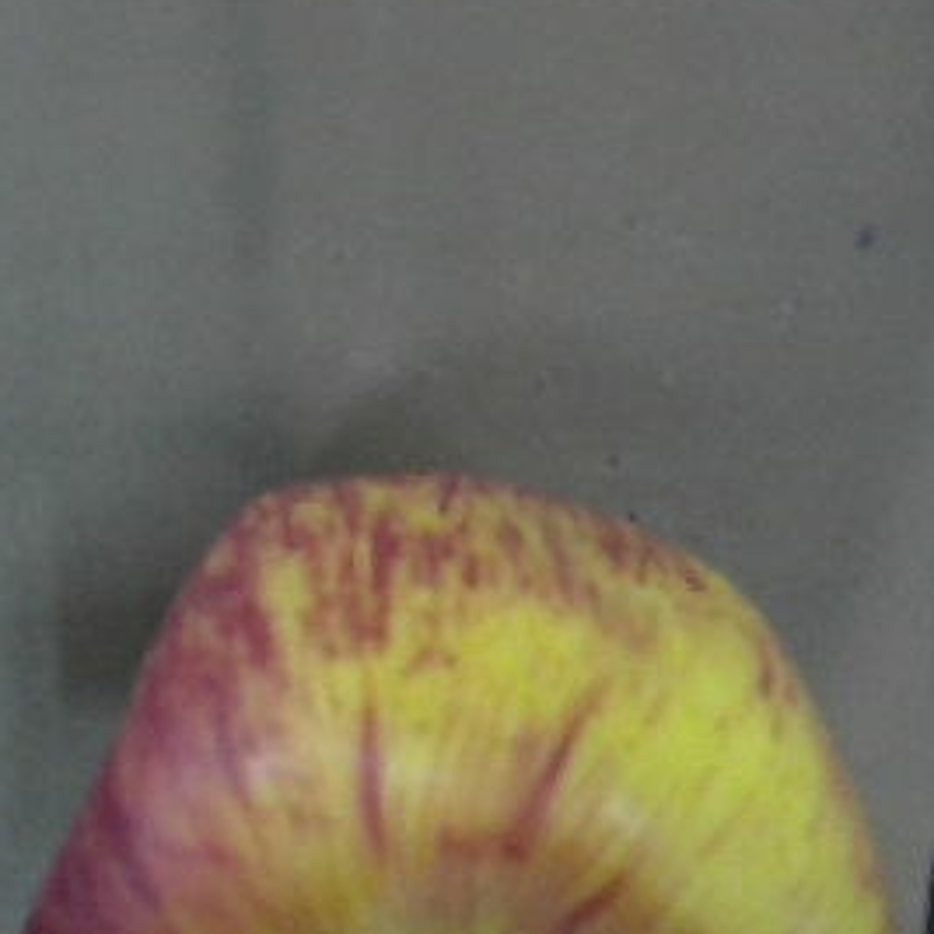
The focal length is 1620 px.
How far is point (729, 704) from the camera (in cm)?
11.3
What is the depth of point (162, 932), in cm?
10.7
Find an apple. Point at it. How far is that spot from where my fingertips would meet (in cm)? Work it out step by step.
Where the fingertips would meet: at (424, 911), depth: about 16.0 cm
Apple: at (470, 848), depth: about 10.4 cm
Ahead = object depth - fingertip depth = 10.4 - 16.0 = -5.6 cm
Right of the fingertips: about -0.1 cm
Down from the fingertips: about -2.5 cm
Total distance = sqrt(ahead^2 + right^2 + down^2) = sqrt((-5.6)^2 + (-0.1)^2 + (-2.5)^2) = 6.1 cm
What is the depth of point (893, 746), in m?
0.17
